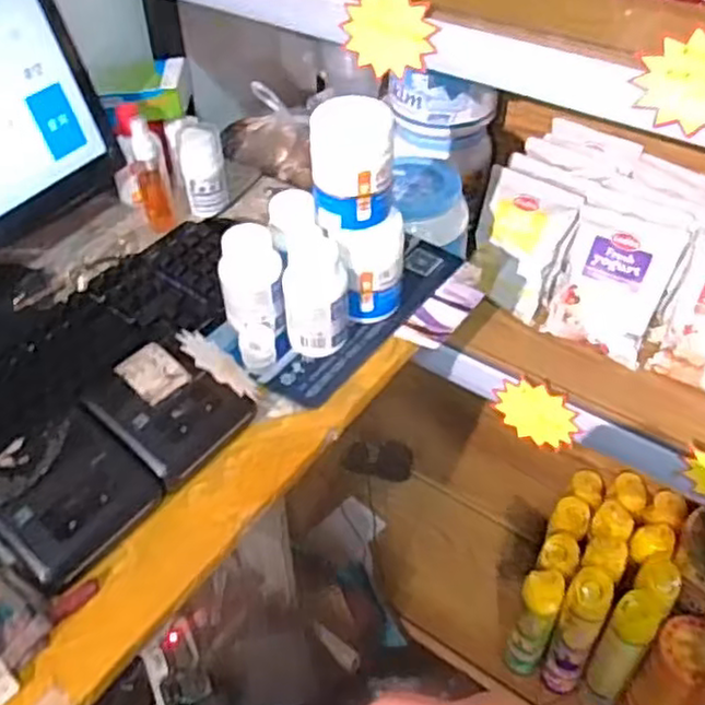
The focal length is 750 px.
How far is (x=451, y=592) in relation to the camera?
57.07 inches

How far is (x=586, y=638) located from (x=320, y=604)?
42.8 centimetres

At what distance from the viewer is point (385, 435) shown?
1.63 meters

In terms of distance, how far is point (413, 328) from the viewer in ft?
2.29

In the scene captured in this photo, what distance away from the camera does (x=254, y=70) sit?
1.07m

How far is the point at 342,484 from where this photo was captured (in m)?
1.65

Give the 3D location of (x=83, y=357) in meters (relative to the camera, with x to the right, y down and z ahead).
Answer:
(-0.239, 0.004, 0.666)

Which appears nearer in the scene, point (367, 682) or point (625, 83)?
point (625, 83)

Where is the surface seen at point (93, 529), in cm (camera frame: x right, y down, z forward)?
(-18.1, 12.3, 53.3)

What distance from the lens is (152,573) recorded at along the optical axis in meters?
0.55

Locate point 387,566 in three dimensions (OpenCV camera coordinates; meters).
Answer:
(0.067, 0.413, 1.494)

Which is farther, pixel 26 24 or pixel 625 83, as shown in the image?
pixel 26 24

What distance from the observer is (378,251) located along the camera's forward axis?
0.66 metres

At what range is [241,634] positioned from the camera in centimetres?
118.6

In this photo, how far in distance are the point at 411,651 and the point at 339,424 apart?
0.89 meters

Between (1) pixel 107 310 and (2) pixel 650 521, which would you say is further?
(2) pixel 650 521

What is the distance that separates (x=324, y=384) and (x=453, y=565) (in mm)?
918

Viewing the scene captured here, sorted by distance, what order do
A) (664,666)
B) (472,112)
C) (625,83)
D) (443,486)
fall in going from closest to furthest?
(625,83)
(472,112)
(664,666)
(443,486)

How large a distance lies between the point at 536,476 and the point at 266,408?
89.3 centimetres

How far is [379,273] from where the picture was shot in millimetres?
664

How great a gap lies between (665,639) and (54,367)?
0.96 meters

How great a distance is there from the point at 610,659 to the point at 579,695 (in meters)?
0.12

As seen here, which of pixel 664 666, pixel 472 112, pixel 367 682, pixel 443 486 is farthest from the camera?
pixel 443 486
